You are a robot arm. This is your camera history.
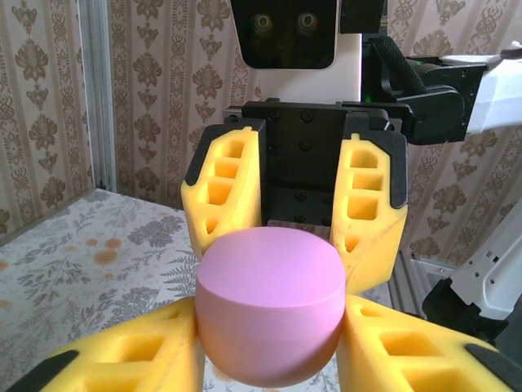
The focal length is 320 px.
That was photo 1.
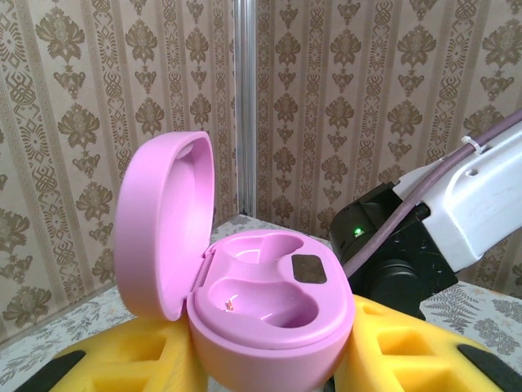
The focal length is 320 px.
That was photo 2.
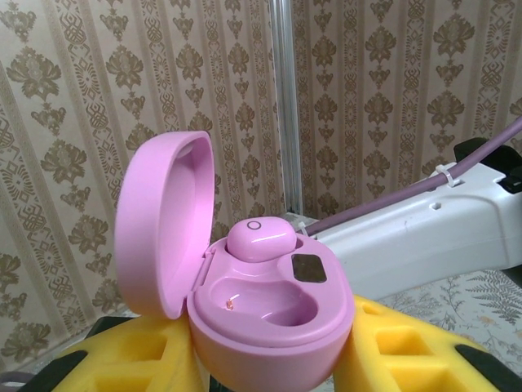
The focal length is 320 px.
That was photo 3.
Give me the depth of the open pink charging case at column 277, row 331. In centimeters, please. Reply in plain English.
6.1 cm or so.
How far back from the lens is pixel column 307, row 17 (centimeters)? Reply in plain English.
The depth is 77.2 cm.
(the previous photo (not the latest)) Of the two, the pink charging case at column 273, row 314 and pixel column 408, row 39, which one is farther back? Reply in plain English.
Pixel column 408, row 39 is further away.
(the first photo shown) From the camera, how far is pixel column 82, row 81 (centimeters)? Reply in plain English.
Maybe 70.0 cm.
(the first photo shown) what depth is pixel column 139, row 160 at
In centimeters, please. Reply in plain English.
I'd estimate 80.4 cm.
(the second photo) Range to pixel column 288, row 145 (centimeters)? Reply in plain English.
About 82.3 cm.
